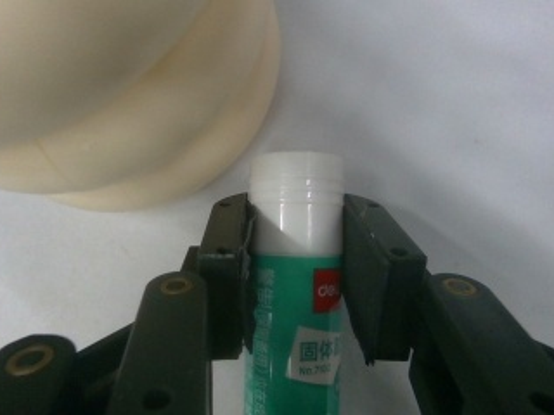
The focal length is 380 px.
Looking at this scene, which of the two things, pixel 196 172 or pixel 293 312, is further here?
pixel 196 172

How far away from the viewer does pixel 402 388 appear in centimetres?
11.6

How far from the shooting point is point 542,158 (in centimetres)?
12.3

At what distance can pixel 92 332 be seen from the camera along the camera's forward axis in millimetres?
125

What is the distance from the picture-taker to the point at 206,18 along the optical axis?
0.067m

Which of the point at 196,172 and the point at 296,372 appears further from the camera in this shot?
the point at 196,172

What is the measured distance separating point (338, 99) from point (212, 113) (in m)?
0.059

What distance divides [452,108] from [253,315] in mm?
95

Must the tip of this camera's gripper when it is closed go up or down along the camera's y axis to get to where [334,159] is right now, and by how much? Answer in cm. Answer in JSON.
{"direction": "up", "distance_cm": 1.8}

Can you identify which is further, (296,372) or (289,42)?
(289,42)

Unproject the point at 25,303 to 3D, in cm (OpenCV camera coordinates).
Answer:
(-9.0, 3.4, 12.9)

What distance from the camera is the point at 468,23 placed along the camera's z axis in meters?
0.131

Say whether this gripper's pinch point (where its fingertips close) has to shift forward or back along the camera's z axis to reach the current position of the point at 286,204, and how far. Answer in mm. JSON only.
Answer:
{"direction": "back", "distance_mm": 24}

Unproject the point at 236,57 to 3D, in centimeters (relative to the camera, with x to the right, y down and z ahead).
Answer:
(-0.9, -3.2, 8.1)

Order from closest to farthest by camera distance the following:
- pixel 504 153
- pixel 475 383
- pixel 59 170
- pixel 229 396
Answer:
pixel 475 383 → pixel 59 170 → pixel 229 396 → pixel 504 153

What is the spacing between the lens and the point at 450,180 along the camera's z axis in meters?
0.124

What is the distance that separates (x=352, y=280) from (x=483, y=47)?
3.86 inches

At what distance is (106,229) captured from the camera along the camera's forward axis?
0.130 m

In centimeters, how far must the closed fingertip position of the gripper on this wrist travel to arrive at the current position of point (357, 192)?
2.9

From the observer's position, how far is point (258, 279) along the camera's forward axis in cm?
8.8

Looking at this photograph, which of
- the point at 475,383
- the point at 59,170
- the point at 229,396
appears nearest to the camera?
the point at 475,383

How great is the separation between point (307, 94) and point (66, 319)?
0.377 ft

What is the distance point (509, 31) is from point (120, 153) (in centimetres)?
13.2

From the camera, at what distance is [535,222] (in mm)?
120

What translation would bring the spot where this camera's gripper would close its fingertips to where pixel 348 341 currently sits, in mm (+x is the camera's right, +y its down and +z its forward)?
(18, 33, 0)

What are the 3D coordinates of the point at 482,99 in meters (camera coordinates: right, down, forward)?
(0.068, -0.036, 0.127)

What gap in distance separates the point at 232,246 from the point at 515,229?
0.309 ft
